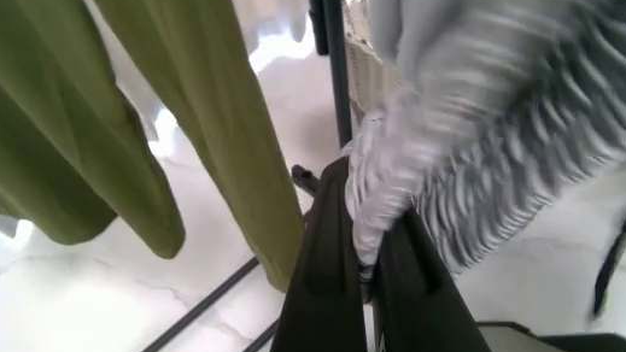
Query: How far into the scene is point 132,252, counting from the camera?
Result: ~92.6cm
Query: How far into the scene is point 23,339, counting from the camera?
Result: ~82.5cm
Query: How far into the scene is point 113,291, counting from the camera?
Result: ~86.8cm
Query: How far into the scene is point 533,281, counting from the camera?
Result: ~75.4cm
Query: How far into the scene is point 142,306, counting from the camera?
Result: ~83.5cm
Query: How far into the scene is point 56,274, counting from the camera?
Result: ~91.5cm
